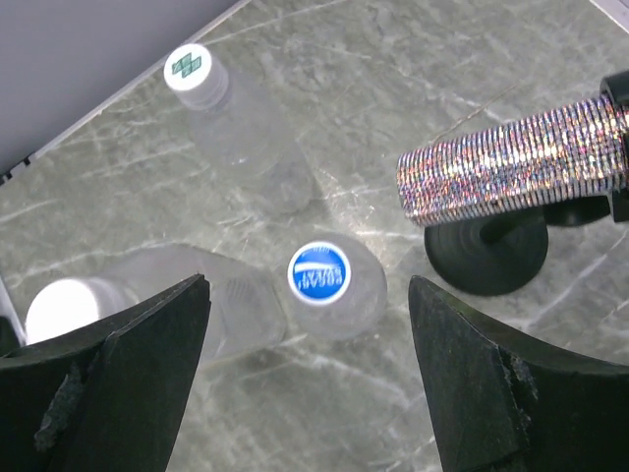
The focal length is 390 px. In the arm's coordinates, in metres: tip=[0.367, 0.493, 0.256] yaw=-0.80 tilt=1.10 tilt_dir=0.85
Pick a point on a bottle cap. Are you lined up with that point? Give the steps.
Bottle cap: pixel (319, 269)
Where the gripper would land if it went straight down: (319, 287)
Gap right in the picture ≈ 0.000 m
Gap up in the picture ≈ 0.008 m
Picture right, in the arm's axes = (cos(yaw), sin(yaw)) = (cos(-0.80), sin(-0.80)) = (0.697, -0.717)
Picture up, in the arm's axes = (-sin(yaw), cos(yaw)) = (0.717, 0.697)
Move = gap right × picture right + gap up × picture up = 0.000 × (0.697, -0.717) + 0.008 × (0.717, 0.697) = (0.006, 0.006) m
Goal = tip + move = (0.367, 0.493) + (0.006, 0.006) = (0.373, 0.499) m
Distance to move = √(0.006² + 0.006²) = 0.008 m
Lined up (within 0.02 m)? 0.008 < 0.02, so yes
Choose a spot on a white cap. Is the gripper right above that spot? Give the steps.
White cap: pixel (198, 78)
Where the gripper would land if it went straight down: (319, 287)
Gap right in the picture ≈ -0.067 m
Gap up in the picture ≈ 0.112 m
Picture right, in the arm's axes = (cos(yaw), sin(yaw)) = (cos(-0.80), sin(-0.80)) = (0.697, -0.717)
Picture up, in the arm's axes = (-sin(yaw), cos(yaw)) = (0.717, 0.697)
Move = gap right × picture right + gap up × picture up = -0.067 × (0.697, -0.717) + 0.112 × (0.717, 0.697) = (0.034, 0.126) m
Goal = tip + move = (0.367, 0.493) + (0.034, 0.126) = (0.401, 0.619) m
Distance to move = √(0.034² + 0.126²) = 0.131 m
Lined up (within 0.02 m)? 0.131 ≥ 0.02, so no
